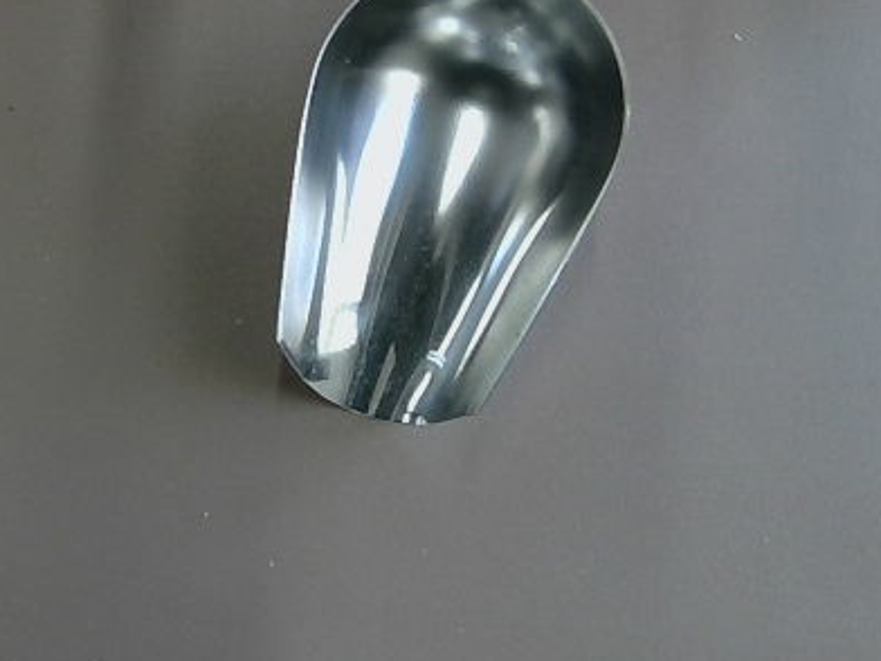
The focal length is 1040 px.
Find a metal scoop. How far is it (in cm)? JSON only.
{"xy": [466, 111], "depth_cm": 33.0}
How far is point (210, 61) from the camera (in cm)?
36.4
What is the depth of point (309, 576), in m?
0.333
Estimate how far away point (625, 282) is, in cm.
34.6
